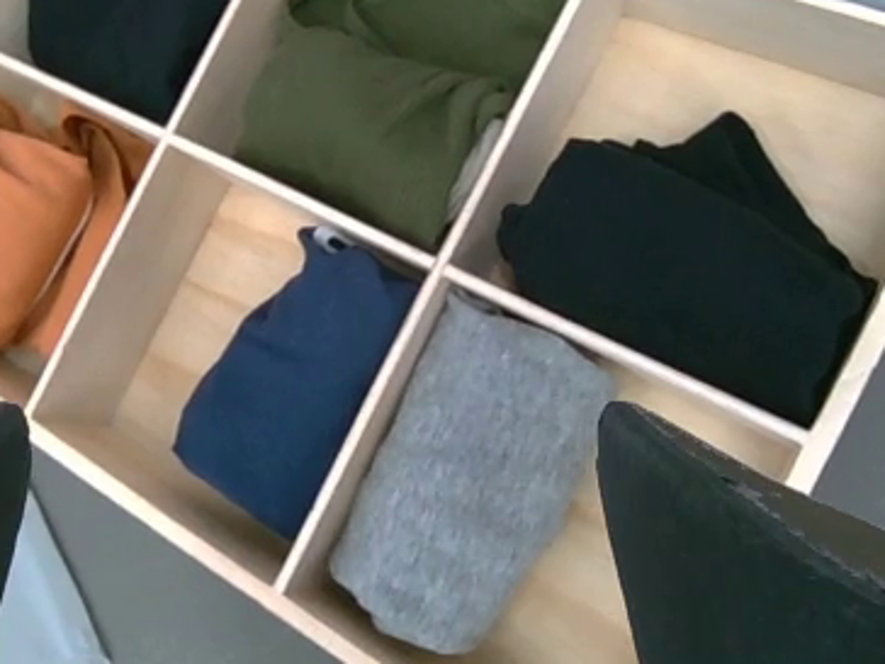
How far does the hand need to go straight ahead to be even with the wooden box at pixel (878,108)? A rough figure will do. Tell me briefly.
Around 14 centimeters forward.
The wooden box sits on which side of the fingers, left or right? Tell me briefly.
I'm going with right.
